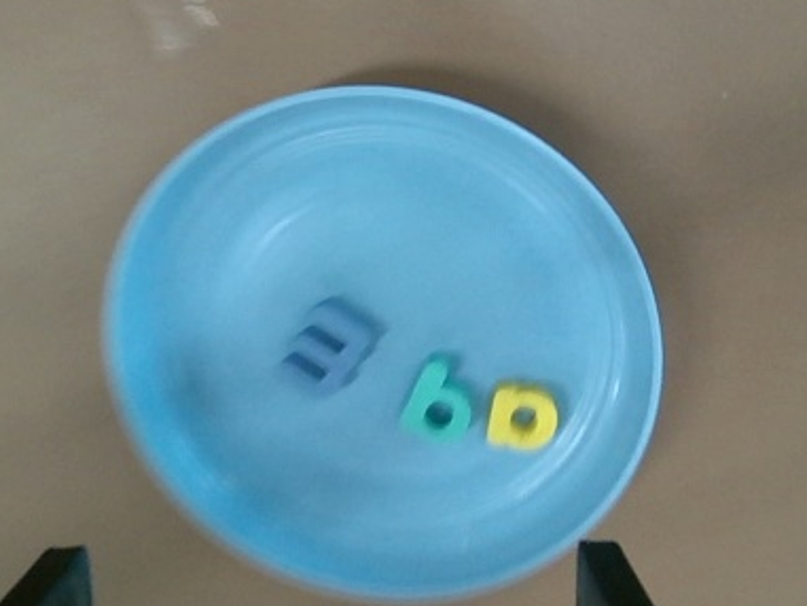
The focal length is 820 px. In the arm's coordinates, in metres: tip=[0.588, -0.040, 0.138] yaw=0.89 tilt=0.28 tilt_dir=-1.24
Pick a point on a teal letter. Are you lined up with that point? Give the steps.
Teal letter: at (437, 410)
Going straight down, the gripper lands at: (420, 293)
Error right in the picture ≈ 0.006 m
Error up in the picture ≈ -0.048 m
Picture right, in the arm's axes = (cos(yaw), sin(yaw)) = (cos(0.89), sin(0.89)) = (0.629, 0.777)
Picture up, in the arm's axes = (-sin(yaw), cos(yaw)) = (-0.777, 0.629)
Move = error right · picture right + error up · picture up = 0.006 · (0.629, 0.777) + (-0.048) · (-0.777, 0.629) = (0.041, -0.026) m
New position = tip + move = (0.588, -0.040) + (0.041, -0.026) = (0.629, -0.066) m
Distance to move = √(0.041² + (-0.026)²) = 0.049 m
Lined up (within 0.02 m)? 0.049 ≥ 0.02, so no
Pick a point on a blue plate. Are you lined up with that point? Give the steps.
Blue plate: at (386, 329)
Going straight down, the gripper lands at: (420, 293)
Error right in the picture ≈ -0.012 m
Error up in the picture ≈ -0.015 m
Picture right, in the arm's axes = (cos(yaw), sin(yaw)) = (cos(0.89), sin(0.89)) = (0.629, 0.777)
Picture up, in the arm's axes = (-sin(yaw), cos(yaw)) = (-0.777, 0.629)
Move = error right · picture right + error up · picture up = -0.012 · (0.629, 0.777) + (-0.015) · (-0.777, 0.629) = (0.004, -0.019) m
New position = tip + move = (0.588, -0.040) + (0.004, -0.019) = (0.592, -0.059) m
Distance to move = √(0.004² + (-0.019)²) = 0.019 m
Lined up (within 0.02 m)? 0.019 < 0.02, so yes
